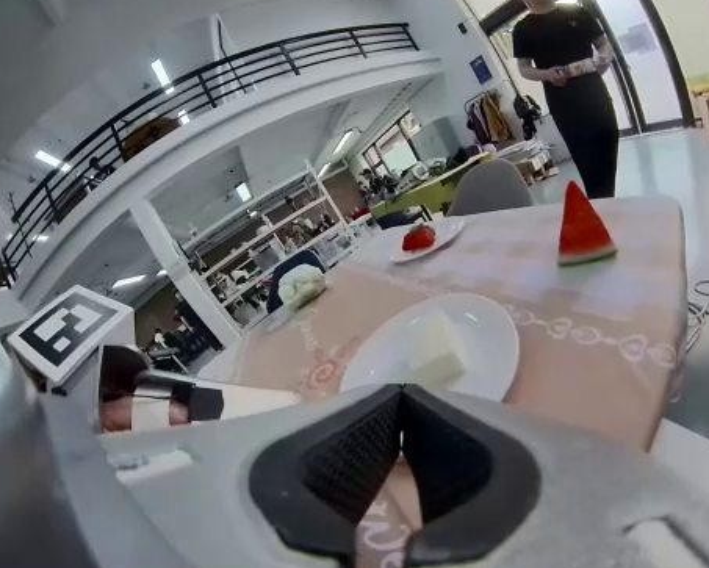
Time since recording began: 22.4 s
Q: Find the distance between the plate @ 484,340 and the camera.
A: Looks like 159 mm.
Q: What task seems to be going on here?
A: A gripper seems to be being used to pick up or arrange food items on a table.
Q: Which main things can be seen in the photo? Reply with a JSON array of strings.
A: ["gripper", "table", "tablecloth", "plates", "watermelon slice", "red food item", "white block", "pale green item", "black and white square marker", "chair", "person", "railing", "shelves", "hanging clothes"]
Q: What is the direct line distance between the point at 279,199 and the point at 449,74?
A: That's roughly 3760 mm.
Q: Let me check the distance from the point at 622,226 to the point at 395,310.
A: Close to 266 mm.
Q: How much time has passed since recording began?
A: 22.4 seconds
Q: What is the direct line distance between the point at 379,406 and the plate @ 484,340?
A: About 112 mm, straight-line.
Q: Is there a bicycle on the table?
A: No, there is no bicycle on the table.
